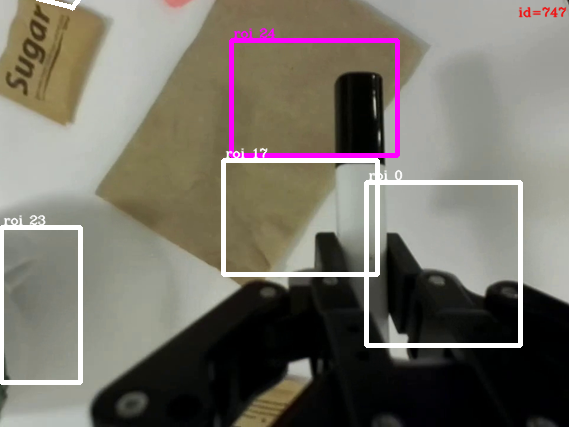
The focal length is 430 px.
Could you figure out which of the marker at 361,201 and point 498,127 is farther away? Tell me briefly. Point 498,127 is further away.
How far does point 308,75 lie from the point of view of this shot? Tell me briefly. I'd estimate 23 cm.
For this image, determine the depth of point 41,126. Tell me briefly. Somewhere near 23 cm.
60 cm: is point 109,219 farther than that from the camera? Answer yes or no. no
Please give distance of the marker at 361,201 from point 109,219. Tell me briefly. I'd say 15 cm.
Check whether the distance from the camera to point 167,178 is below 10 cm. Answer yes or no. no
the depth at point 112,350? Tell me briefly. About 25 cm from the camera.
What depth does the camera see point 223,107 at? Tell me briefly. I'd say 23 cm.
